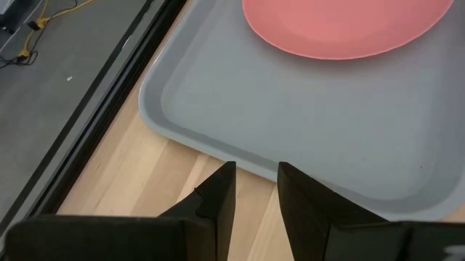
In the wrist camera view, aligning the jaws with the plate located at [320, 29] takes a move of 10.1 centimetres right and 7.9 centimetres up.
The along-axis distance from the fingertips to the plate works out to 23.4 centimetres.
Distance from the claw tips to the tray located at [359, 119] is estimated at 19.5 centimetres.
